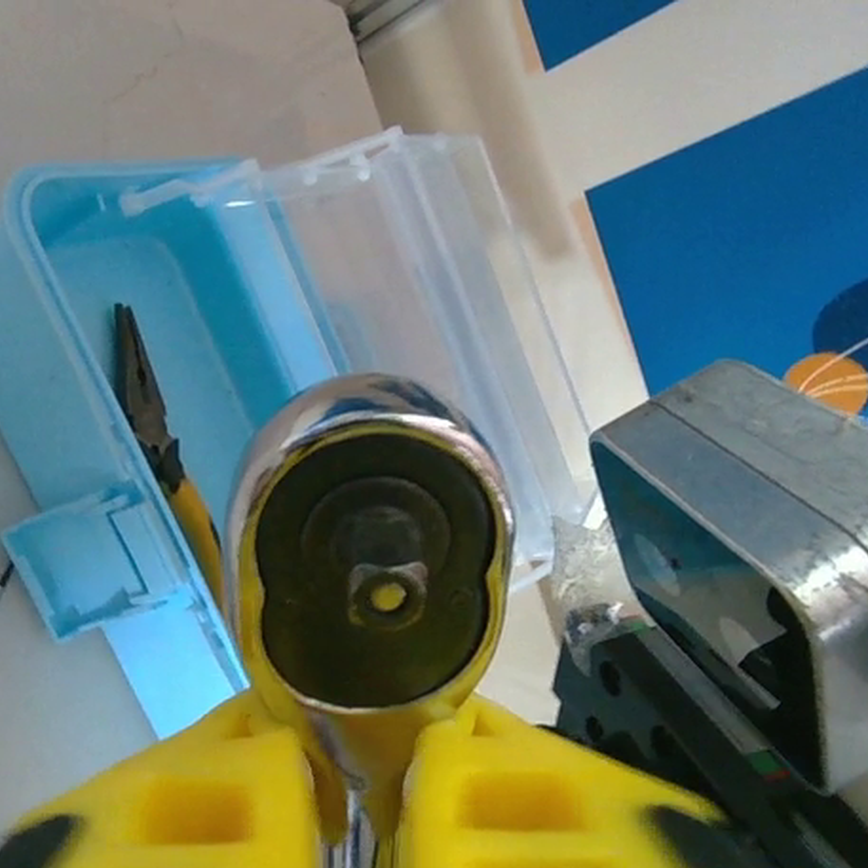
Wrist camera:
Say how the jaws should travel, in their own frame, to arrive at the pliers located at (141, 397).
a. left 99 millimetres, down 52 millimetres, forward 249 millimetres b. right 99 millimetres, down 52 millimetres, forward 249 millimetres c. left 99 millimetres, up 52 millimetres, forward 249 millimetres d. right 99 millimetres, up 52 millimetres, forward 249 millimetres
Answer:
a
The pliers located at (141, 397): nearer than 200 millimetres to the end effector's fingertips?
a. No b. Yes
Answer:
a
